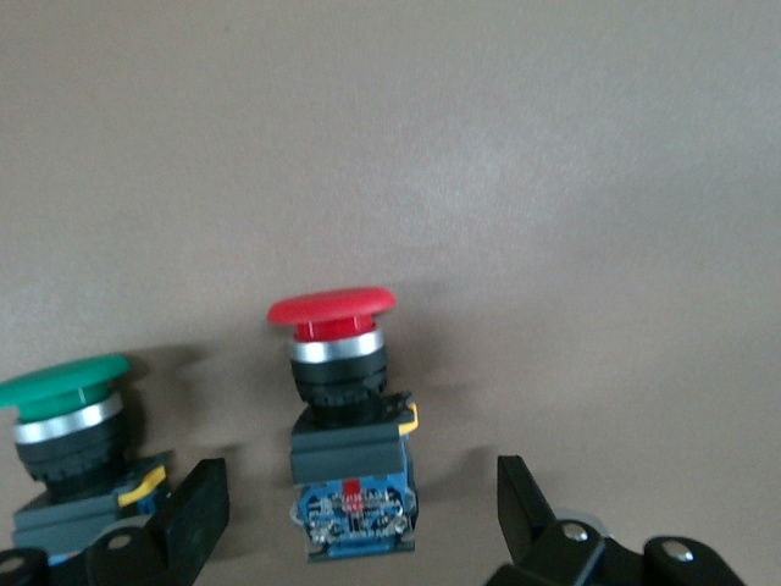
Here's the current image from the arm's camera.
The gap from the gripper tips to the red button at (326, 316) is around 6 centimeters.
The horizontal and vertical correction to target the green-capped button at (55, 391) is 9 centimeters left and 3 centimeters up.
